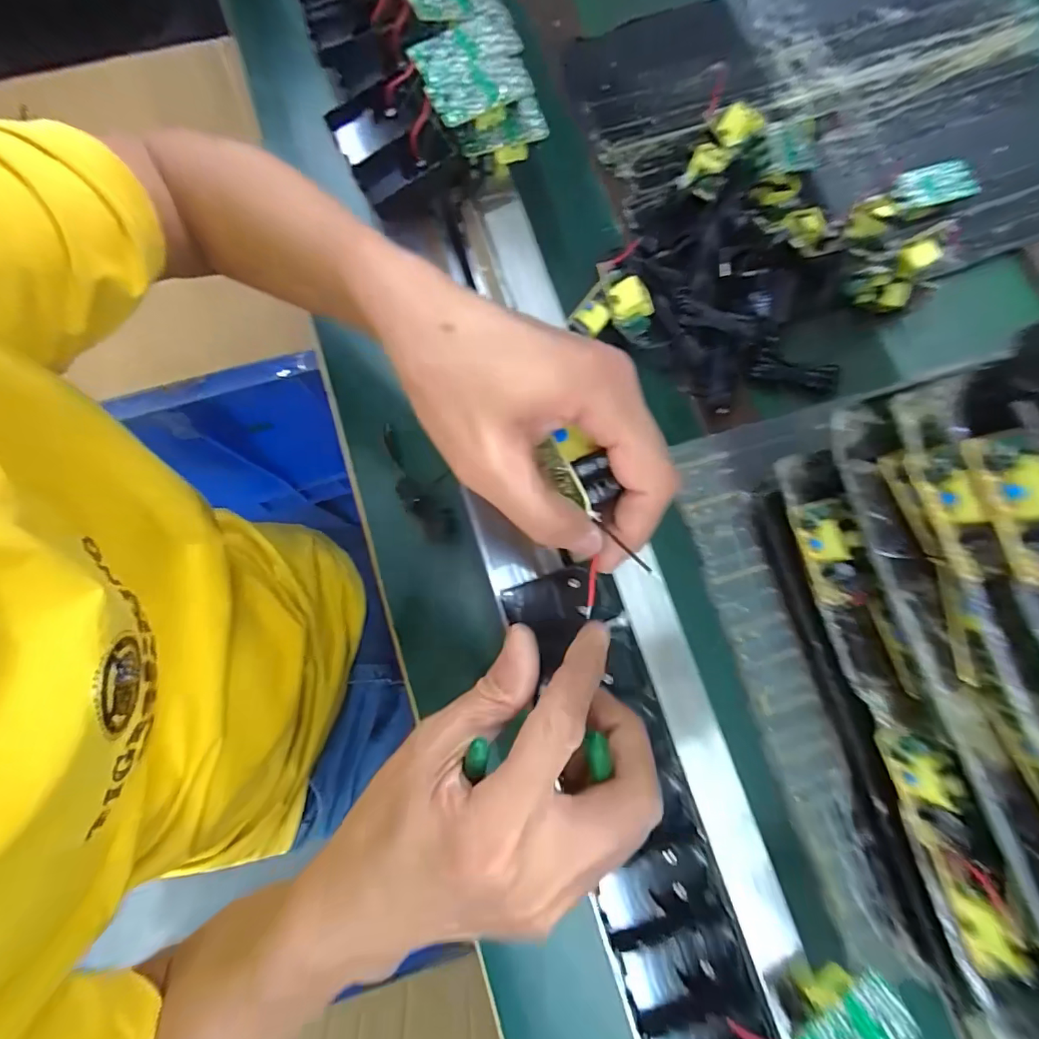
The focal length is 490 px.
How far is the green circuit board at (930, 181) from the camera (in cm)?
42.9
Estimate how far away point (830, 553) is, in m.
0.298
